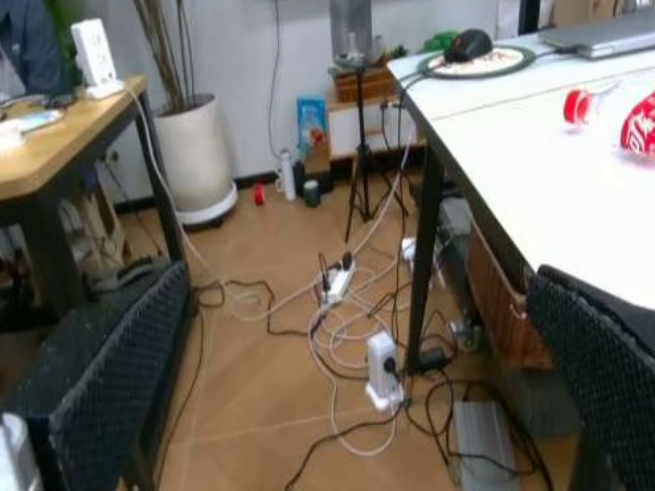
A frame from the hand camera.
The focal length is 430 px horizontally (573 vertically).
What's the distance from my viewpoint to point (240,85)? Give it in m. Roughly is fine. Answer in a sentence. Its depth is about 2.6 m.
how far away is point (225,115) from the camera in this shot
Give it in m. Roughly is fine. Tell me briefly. Roughly 2.6 m from the viewpoint.
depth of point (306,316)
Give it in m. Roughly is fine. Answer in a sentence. Its depth is about 1.7 m.
